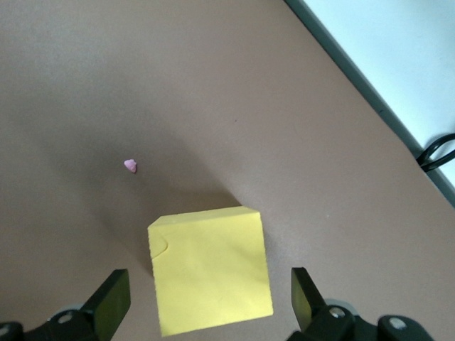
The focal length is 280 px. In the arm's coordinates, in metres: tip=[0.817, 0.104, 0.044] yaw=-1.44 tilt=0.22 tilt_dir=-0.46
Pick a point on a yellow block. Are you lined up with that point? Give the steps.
Yellow block: pixel (210, 278)
Going straight down, the gripper lands at: (211, 271)
Offset right in the picture ≈ -0.001 m
Offset up in the picture ≈ -0.002 m
Picture right, in the arm's axes = (cos(yaw), sin(yaw)) = (cos(-1.44), sin(-1.44)) = (0.130, -0.991)
Picture up, in the arm's axes = (-sin(yaw), cos(yaw)) = (0.991, 0.130)
Move = offset right × picture right + offset up × picture up = -0.001 × (0.130, -0.991) + (-0.002) × (0.991, 0.130) = (-0.002, 0.001) m
Goal = tip + move = (0.817, 0.104) + (-0.002, 0.001) = (0.815, 0.105) m
Length of the move = √((-0.002)² + 0.001²) = 0.002 m
Lined up (within 0.02 m)? 0.002 < 0.02, so yes
